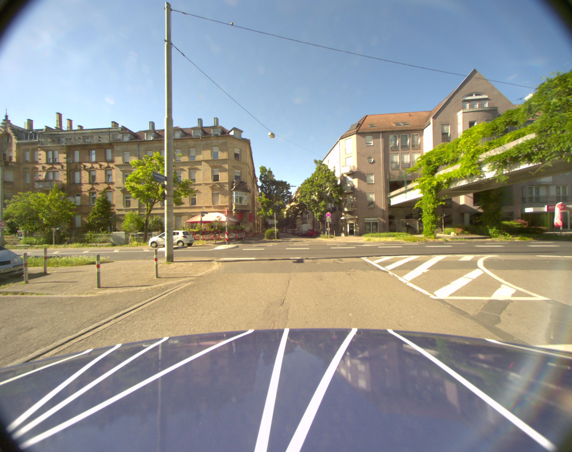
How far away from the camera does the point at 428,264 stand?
25.6 ft

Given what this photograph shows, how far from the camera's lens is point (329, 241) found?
2087 centimetres

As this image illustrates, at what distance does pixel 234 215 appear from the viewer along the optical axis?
30706 mm

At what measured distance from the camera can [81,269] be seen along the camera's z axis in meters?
8.62

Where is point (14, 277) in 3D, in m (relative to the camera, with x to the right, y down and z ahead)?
(-8.96, 1.63, 6.60)

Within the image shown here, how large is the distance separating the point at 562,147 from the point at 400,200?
17.4m

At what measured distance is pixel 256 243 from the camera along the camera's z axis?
2125 centimetres

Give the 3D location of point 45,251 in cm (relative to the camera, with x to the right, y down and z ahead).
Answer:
(-2148, 207, 1787)

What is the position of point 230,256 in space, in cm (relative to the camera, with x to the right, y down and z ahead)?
(-312, 155, 1107)

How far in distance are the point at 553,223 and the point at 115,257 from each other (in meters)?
41.9

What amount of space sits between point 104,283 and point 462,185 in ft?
74.9

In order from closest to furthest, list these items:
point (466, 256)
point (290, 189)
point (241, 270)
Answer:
point (241, 270), point (466, 256), point (290, 189)

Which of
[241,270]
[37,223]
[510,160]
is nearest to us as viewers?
[241,270]

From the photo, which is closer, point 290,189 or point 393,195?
point 393,195

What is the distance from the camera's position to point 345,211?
3082 centimetres

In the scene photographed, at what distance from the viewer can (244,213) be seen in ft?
107

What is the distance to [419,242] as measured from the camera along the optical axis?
59.9 feet

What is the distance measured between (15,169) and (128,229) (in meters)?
26.4

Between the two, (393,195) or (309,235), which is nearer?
(393,195)

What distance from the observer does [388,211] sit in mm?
29150

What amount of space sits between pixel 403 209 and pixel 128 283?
33890 millimetres

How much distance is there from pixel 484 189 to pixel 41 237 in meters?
51.4

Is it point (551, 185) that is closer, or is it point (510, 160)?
point (510, 160)
